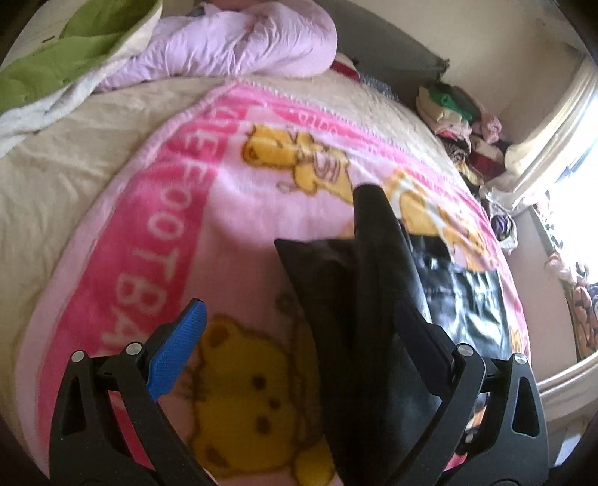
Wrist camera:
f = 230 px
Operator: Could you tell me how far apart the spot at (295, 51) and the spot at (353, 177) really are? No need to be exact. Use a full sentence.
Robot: The estimated distance from the spot at (353, 177) to the spot at (295, 51) is 55 centimetres.
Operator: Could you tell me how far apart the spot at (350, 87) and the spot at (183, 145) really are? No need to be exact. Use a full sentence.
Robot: The estimated distance from the spot at (183, 145) to the spot at (350, 87) is 112 centimetres.
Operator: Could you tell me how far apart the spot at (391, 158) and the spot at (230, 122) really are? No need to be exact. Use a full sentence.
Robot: The estimated distance from the spot at (230, 122) to the spot at (391, 158) is 42 centimetres.
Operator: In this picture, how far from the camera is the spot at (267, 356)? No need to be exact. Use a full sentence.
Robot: The camera depth at the spot at (267, 356) is 18 centimetres.
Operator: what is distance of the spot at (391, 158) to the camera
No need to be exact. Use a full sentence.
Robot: Seen from the camera, the spot at (391, 158) lies at a depth of 56 centimetres.
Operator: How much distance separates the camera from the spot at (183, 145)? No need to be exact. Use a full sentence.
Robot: The z-distance from the camera to the spot at (183, 145) is 28 centimetres.
